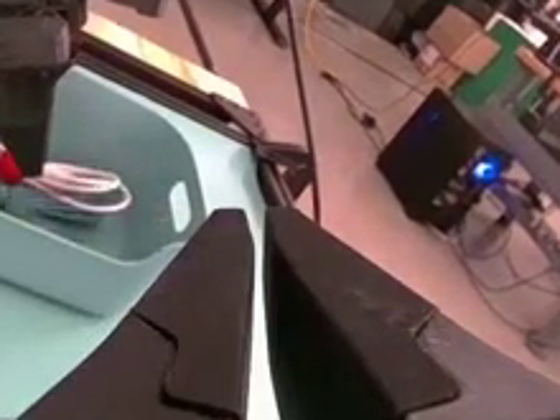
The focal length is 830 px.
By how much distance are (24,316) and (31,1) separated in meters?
0.17

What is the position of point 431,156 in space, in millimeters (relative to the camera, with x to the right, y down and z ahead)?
(634, -237, 3603)

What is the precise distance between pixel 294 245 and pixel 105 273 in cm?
36.4

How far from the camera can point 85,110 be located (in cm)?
53.9

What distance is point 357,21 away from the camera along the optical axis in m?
5.16

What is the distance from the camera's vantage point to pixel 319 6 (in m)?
5.09

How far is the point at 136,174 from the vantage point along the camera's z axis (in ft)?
1.82

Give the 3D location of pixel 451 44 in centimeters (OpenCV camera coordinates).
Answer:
(106.2, -104.2, 521.4)

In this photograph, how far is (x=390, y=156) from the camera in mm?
3741

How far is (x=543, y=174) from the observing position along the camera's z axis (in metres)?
3.48

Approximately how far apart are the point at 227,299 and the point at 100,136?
0.49m

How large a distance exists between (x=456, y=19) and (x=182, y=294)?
5.34m

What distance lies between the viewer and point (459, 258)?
351.5 centimetres

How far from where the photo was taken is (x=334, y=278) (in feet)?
0.28

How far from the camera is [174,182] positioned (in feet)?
1.74

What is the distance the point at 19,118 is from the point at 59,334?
11.7 centimetres

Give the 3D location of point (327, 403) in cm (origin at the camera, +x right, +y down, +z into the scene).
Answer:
(0.4, 1.8, 8.1)
